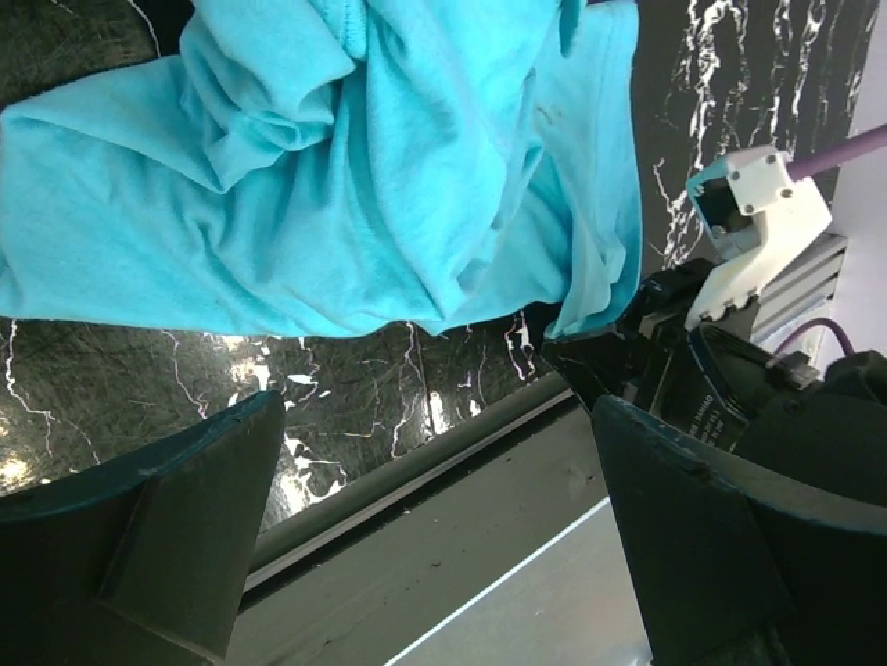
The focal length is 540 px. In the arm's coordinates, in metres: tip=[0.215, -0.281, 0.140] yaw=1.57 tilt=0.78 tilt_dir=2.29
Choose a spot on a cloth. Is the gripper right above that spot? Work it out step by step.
Cloth: at (340, 167)
Spot straight below the gripper: (301, 312)
Gap right in the image ≈ 0.013 m
Gap up in the image ≈ 0.058 m
Image right, in the arm's axes = (cos(yaw), sin(yaw)) = (cos(1.57), sin(1.57)) = (0.001, 1.000)
Image up, in the arm's axes = (-sin(yaw), cos(yaw)) = (-1.000, 0.001)
Move = gap right × image right + gap up × image up = 0.013 × (0.001, 1.000) + 0.058 × (-1.000, 0.001) = (-0.058, 0.013) m
Target = tip + move = (0.215, -0.281) + (-0.058, 0.013) = (0.157, -0.268) m
Length of the move = √((-0.058)² + 0.013²) = 0.059 m
Lined up (within 0.02 m)? 0.059 ≥ 0.02, so no
